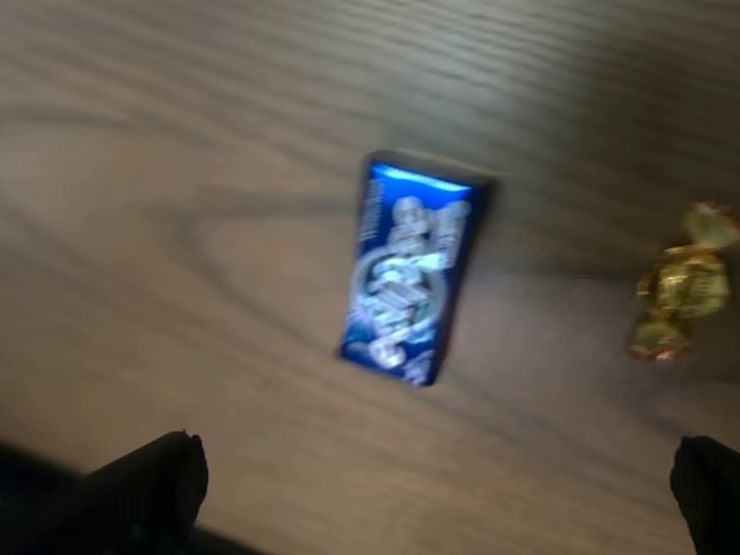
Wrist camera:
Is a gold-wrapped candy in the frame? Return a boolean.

True

